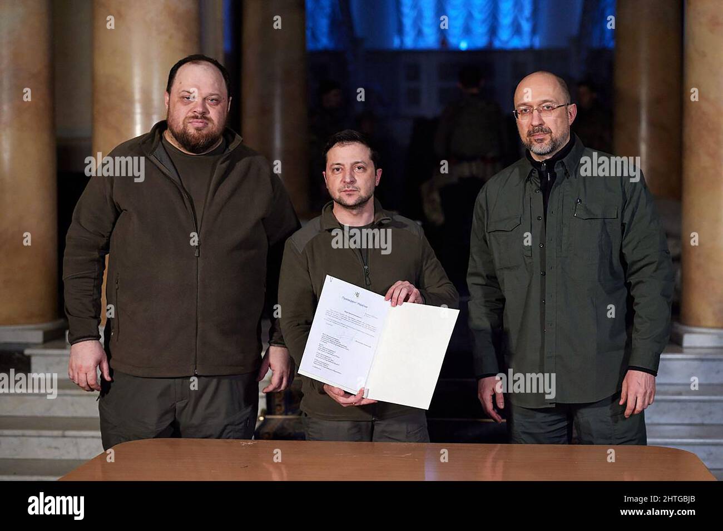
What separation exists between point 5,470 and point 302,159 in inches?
222

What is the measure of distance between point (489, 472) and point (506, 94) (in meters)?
10.6

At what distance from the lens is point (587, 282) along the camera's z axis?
3.24 metres

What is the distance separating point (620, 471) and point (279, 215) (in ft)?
5.86

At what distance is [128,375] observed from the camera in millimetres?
3234

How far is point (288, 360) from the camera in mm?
3420

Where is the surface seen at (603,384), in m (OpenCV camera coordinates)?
(0.99, 0.49, 3.24)

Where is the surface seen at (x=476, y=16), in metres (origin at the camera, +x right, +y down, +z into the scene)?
(1.79, -3.86, 12.24)

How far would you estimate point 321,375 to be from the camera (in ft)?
9.42

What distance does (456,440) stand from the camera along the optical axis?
5.07m

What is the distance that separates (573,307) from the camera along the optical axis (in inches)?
128

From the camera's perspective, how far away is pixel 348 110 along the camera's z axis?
12156 mm

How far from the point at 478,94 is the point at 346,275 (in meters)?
5.19

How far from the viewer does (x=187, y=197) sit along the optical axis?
127 inches

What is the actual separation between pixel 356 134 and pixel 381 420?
1130mm

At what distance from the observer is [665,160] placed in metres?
8.64

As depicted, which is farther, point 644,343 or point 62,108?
point 62,108

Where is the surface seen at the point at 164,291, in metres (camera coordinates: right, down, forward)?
(-0.80, 0.11, 3.21)

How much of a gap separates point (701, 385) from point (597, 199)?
290cm

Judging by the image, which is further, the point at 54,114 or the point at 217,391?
the point at 54,114
